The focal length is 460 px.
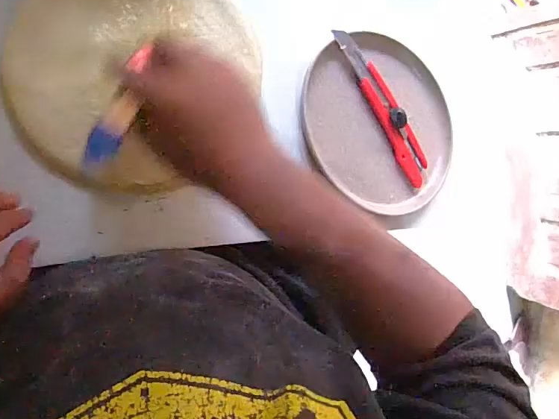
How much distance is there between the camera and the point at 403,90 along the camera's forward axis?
0.488m

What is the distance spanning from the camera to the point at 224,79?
0.321 m

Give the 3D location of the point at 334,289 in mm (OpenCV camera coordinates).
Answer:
(41, 55, 327)

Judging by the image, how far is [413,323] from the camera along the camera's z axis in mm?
310

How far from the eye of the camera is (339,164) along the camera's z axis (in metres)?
0.458

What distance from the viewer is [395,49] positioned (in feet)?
1.612

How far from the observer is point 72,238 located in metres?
0.370

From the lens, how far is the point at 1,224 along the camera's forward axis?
0.270 meters

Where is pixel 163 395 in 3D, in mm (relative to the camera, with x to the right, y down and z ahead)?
(-61, 101, 229)

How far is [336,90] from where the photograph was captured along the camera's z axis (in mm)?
459

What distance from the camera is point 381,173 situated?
0.480 metres
